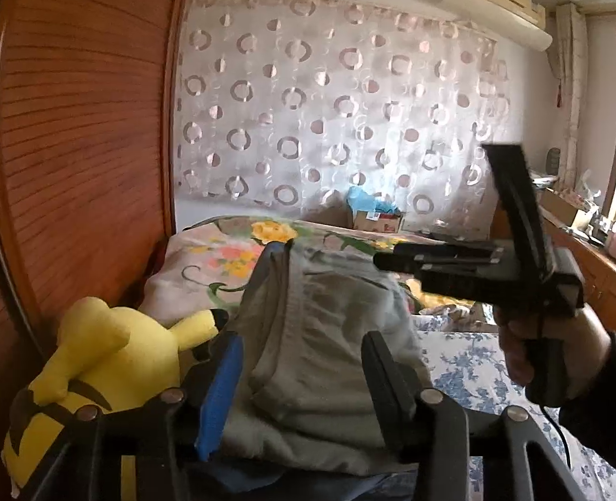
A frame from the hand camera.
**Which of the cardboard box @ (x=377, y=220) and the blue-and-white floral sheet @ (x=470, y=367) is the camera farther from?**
The cardboard box.

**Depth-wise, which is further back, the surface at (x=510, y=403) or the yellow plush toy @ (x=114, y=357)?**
The yellow plush toy @ (x=114, y=357).

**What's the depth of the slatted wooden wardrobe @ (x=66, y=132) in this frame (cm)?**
41.2 cm.

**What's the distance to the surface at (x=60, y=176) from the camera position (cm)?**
42.4 cm.

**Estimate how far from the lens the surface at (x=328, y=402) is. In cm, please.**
14.4 cm.

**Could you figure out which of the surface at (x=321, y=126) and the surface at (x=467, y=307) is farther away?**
The surface at (x=321, y=126).

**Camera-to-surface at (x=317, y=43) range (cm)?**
151.3 cm.

